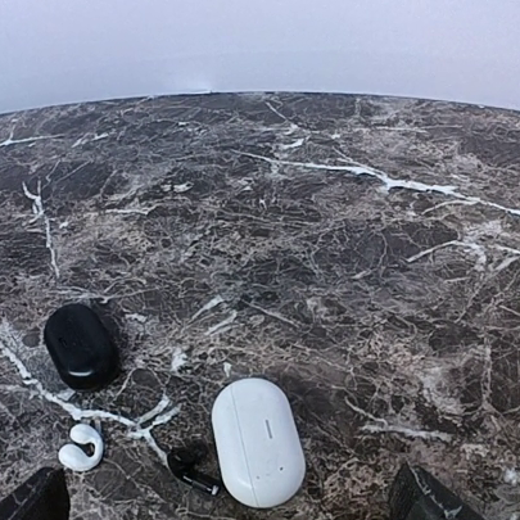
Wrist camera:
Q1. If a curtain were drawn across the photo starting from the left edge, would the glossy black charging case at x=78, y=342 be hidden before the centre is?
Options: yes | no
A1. yes

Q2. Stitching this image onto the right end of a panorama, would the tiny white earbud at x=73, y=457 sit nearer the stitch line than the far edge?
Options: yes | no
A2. yes

